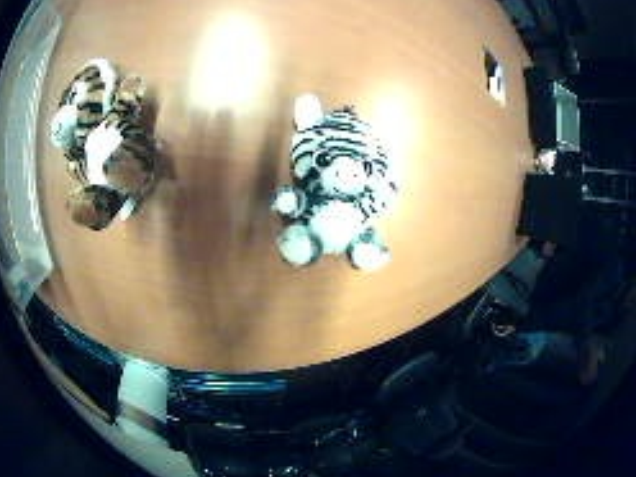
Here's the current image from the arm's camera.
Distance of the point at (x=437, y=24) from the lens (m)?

0.17m

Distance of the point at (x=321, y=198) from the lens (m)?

0.18m

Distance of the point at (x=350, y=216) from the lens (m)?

0.18m

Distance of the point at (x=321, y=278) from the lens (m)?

0.27m

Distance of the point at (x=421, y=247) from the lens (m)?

0.33m

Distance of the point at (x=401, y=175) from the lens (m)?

0.26m

